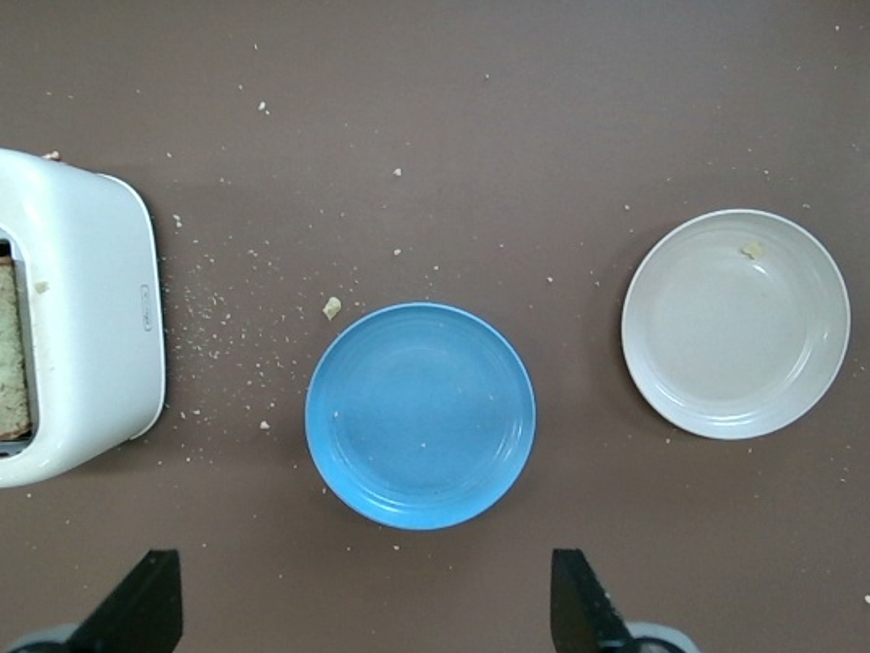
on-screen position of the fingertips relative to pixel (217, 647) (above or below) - above
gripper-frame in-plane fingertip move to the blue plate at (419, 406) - 0.8 in right, 1.7 in down
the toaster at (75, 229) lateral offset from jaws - 8.3 in left
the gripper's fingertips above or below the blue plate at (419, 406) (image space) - below
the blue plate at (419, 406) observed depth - 22.0 in
